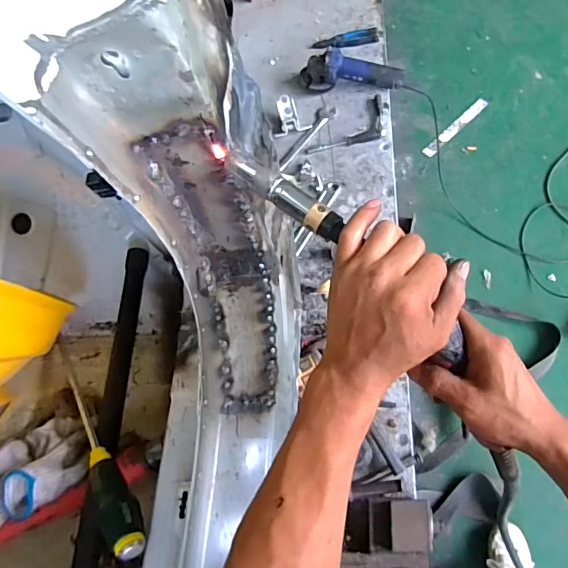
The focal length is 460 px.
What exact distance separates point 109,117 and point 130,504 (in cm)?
36.8

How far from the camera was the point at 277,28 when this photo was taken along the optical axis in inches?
59.81

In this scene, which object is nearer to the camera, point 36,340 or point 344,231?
point 344,231

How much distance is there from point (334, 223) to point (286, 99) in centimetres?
105.0

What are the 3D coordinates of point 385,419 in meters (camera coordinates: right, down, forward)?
(0.210, 0.272, 0.897)

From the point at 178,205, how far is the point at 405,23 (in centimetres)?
221.7

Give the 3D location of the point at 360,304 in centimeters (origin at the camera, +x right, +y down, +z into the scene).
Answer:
(5.7, 1.5, 31.9)

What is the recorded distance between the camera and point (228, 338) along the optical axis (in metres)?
0.521

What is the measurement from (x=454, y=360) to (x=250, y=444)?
0.814 feet

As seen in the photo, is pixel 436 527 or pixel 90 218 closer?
pixel 90 218

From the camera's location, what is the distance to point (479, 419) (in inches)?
13.47

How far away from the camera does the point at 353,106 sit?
1.287 metres

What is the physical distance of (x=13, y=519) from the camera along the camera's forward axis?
0.580 metres

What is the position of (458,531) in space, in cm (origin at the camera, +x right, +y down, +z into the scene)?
(49.8, 70.0, 122.6)

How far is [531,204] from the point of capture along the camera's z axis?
1580 mm

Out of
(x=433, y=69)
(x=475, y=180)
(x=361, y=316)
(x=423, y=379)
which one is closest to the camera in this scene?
(x=361, y=316)

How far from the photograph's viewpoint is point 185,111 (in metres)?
0.364

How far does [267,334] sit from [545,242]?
4.513ft

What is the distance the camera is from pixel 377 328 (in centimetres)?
31.3

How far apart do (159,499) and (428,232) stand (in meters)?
1.395

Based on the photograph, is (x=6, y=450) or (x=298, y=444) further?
(x=6, y=450)

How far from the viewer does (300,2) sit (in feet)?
5.103

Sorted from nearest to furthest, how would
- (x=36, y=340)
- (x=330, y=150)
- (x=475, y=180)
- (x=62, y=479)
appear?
(x=62, y=479)
(x=36, y=340)
(x=330, y=150)
(x=475, y=180)
